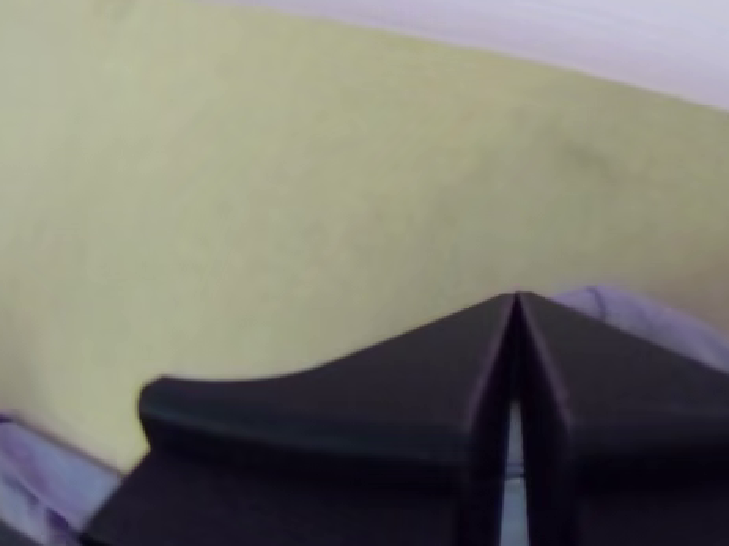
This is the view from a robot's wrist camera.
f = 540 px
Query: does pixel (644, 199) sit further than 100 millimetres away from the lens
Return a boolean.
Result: true
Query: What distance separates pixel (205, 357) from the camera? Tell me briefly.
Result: The depth at pixel (205, 357) is 252 millimetres.
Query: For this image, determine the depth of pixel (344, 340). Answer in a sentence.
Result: From the viewpoint of this photo, pixel (344, 340) is 235 millimetres away.
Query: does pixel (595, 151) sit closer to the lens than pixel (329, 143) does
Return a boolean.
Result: true
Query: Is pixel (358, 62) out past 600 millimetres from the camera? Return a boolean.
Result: false
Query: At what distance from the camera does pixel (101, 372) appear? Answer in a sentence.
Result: Seen from the camera, pixel (101, 372) lies at a depth of 269 millimetres.
